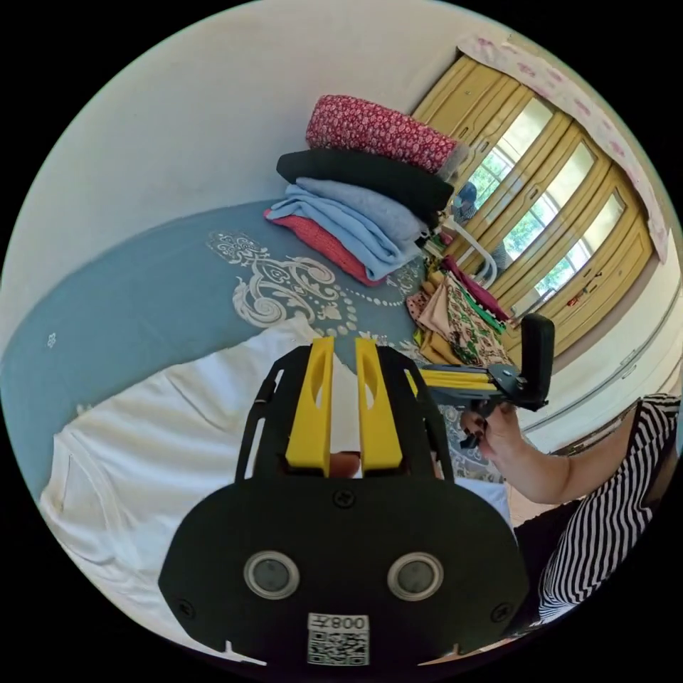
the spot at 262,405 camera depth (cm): 7.9
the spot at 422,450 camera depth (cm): 6.3
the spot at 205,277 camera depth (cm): 26.9
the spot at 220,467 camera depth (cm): 15.7
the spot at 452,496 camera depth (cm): 4.5
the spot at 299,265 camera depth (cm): 39.4
